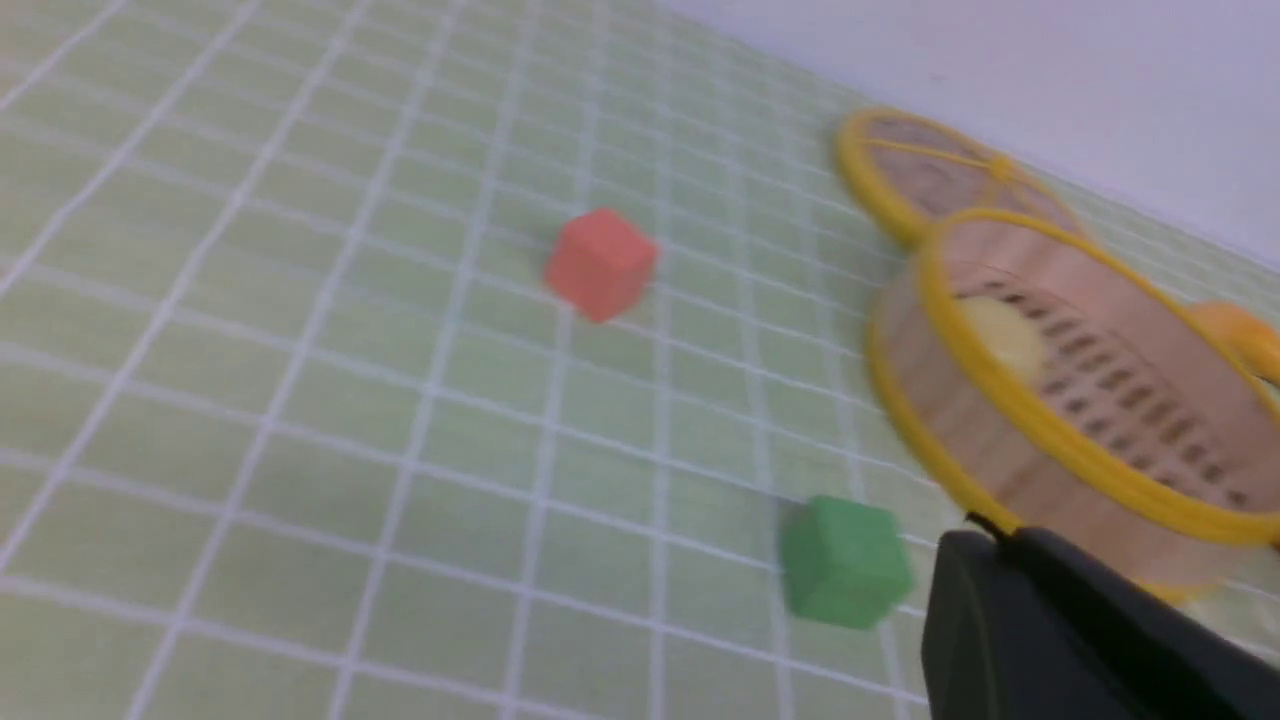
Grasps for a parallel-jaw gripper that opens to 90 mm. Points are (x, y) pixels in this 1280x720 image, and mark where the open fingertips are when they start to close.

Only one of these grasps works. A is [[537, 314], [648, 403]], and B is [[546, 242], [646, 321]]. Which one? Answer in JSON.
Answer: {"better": "B", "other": "misses"}

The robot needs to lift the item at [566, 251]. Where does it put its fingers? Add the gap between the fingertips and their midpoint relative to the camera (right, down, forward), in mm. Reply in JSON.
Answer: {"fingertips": [[549, 245], [637, 320]], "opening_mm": 57, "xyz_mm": [-24, -42, 419]}

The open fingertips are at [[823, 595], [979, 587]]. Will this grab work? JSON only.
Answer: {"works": false, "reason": "finger_hits_object"}

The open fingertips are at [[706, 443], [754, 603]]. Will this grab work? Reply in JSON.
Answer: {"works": false, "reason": "misses"}

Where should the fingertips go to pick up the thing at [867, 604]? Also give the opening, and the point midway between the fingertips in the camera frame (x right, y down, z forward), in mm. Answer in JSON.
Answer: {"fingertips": [[789, 487], [838, 669]], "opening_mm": 80, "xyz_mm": [64, 77, 346]}

